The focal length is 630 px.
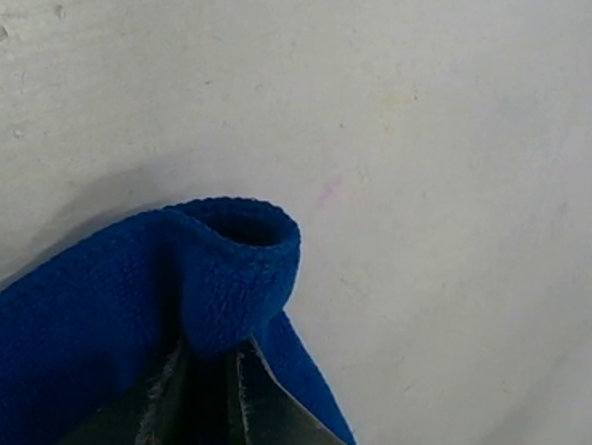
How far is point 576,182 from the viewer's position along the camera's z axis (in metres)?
0.293

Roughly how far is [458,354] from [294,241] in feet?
0.447

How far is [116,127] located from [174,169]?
1.8 centimetres

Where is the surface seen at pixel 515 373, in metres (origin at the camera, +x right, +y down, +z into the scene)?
(0.095, 0.066, 0.278)

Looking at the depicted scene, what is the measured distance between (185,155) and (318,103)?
4.7 cm

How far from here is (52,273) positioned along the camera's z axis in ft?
0.421

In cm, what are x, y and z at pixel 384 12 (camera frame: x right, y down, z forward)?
(2.7, -6.4, 19.5)

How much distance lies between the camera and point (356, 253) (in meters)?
0.200

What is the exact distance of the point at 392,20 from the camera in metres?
0.198

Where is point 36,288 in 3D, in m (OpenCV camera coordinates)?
(-0.054, 0.014, 0.126)

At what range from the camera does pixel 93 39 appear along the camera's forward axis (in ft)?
0.443

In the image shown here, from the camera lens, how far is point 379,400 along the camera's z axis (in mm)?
217

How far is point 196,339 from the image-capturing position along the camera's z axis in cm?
13.2

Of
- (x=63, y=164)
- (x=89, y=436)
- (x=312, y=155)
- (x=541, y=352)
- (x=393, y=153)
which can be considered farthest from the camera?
(x=541, y=352)

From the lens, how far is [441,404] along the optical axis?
24.2cm

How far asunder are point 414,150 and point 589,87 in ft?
0.408

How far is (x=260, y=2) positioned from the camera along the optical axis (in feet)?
0.537

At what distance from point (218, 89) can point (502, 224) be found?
0.145 m

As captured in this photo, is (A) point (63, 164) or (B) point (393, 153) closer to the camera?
(A) point (63, 164)

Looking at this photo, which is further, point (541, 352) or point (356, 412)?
point (541, 352)

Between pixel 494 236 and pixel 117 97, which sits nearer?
pixel 117 97

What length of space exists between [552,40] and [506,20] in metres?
0.036

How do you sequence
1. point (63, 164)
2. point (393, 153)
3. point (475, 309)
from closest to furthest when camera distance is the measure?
point (63, 164), point (393, 153), point (475, 309)
